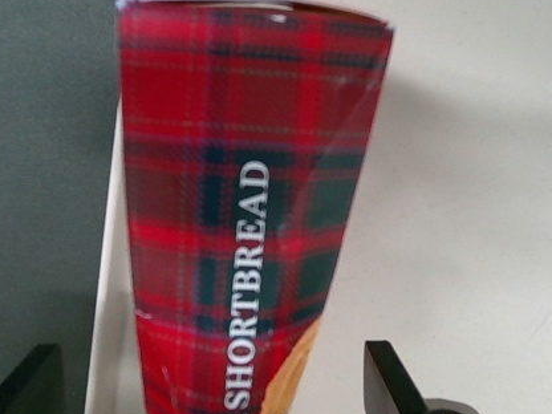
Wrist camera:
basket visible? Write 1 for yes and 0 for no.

0

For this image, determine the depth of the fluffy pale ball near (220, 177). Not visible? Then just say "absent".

absent

Depth estimate for the spot at (333, 182), please.

approx. 8.2 cm

Say the depth of the red-and-dark-green tartan cardboard cookie box near (244, 242). Not visible? Then just say "absent".

approx. 7.9 cm

